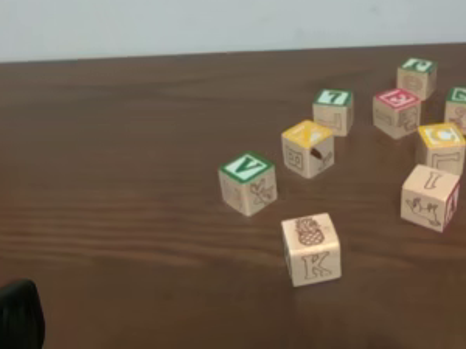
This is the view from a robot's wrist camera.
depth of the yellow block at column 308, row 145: 38.2 cm
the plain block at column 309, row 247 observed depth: 29.2 cm
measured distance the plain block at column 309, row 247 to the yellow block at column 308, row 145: 10.6 cm
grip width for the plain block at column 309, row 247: 3.1 cm
